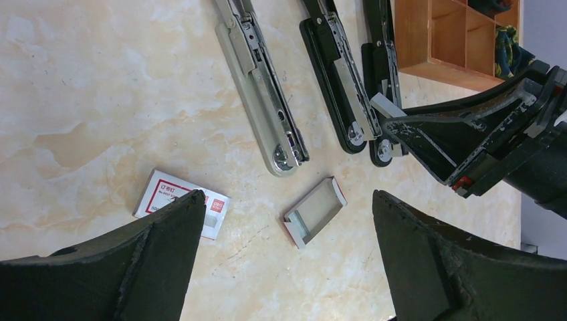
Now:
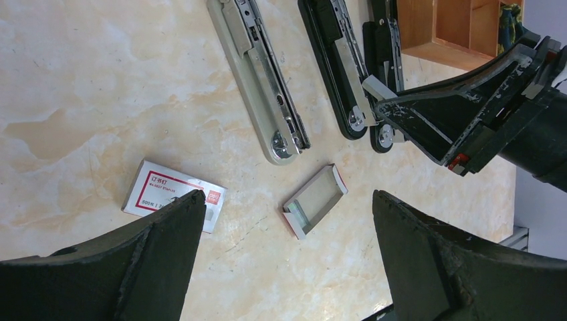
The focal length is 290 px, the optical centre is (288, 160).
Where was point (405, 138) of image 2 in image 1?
[403, 153]
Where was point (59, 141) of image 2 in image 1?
[80, 151]
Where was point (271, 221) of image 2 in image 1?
[273, 230]
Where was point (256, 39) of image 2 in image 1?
[259, 60]
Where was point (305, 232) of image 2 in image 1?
[305, 242]
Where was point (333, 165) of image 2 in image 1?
[332, 178]
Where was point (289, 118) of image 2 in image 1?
[289, 132]
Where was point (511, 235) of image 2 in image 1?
hidden
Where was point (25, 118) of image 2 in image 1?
[52, 130]
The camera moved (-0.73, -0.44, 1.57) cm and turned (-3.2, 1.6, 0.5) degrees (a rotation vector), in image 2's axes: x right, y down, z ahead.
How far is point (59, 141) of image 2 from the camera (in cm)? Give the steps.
In image 1: (80, 151)
Lens distortion: small
With the camera's turn undone = (80, 151) rotated by (3.2, -1.6, -0.5) degrees = (67, 136)
Disparity in x = 67 - 59 = 8 px, too small to triangulate
Depth by eye ≈ 18.3 cm
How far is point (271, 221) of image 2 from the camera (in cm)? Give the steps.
In image 1: (273, 230)
Lens distortion: small
With the camera's turn undone = (273, 230) rotated by (3.2, -1.6, -0.5) degrees = (266, 213)
Disparity in y = 213 - 221 = -8 px, too small to triangulate
Depth by eye ≈ 27.8 cm
